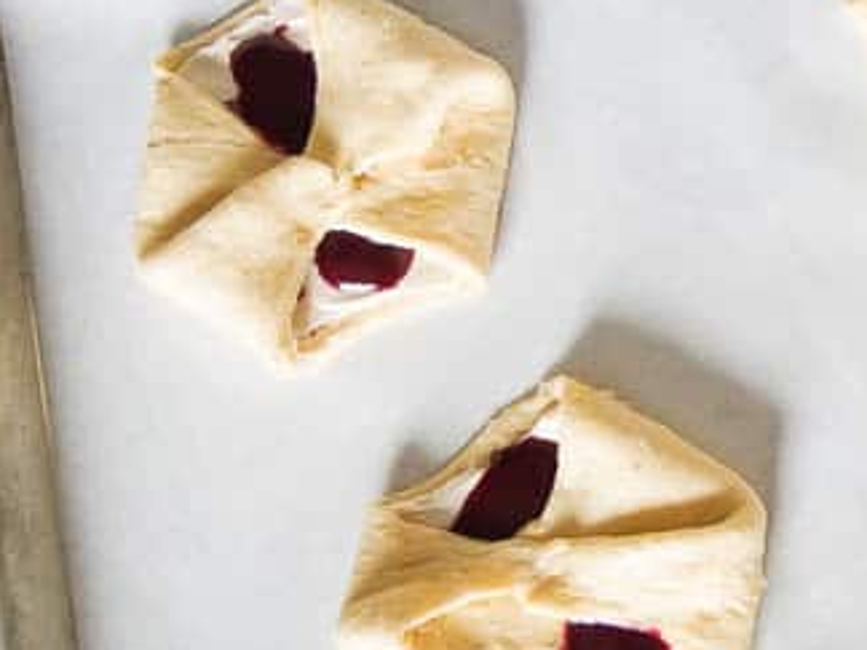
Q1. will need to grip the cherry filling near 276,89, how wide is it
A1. 0.8 in

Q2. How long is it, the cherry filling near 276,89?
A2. 1.2 in

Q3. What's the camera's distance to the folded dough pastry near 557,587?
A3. 27.4 in

